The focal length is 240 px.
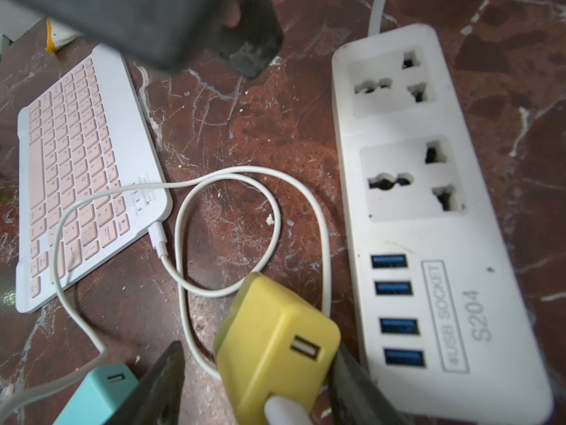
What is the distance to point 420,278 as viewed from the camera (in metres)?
0.10

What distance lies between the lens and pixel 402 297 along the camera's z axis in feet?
0.31

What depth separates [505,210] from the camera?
125 mm

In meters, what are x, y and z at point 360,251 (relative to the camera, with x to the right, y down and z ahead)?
(0.030, 0.015, 0.102)

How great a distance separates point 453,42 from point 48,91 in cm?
39.5

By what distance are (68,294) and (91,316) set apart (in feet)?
0.10

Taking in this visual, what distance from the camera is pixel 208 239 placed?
0.15 m

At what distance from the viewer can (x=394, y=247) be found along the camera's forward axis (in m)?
0.10

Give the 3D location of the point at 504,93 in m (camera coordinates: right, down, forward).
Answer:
(0.115, -0.058, 0.143)

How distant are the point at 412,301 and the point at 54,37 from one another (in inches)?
18.49

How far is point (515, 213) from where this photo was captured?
124mm

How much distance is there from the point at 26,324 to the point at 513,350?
284 millimetres

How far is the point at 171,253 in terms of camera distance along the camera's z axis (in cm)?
15.4

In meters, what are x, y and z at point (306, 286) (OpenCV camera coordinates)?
(0.011, 0.037, 0.131)

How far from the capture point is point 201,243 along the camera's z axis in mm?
152

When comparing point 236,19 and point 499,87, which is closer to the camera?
point 236,19

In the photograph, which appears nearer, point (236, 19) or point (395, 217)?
point (236, 19)

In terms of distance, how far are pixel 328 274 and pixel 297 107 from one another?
0.11 m

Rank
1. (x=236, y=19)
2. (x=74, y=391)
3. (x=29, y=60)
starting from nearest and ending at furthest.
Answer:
(x=236, y=19), (x=74, y=391), (x=29, y=60)

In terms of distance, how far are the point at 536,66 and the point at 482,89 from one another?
0.083 feet

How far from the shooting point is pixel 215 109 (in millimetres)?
188

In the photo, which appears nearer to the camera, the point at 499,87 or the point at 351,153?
the point at 351,153

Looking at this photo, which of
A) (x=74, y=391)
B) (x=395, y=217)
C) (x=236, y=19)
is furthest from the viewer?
(x=74, y=391)
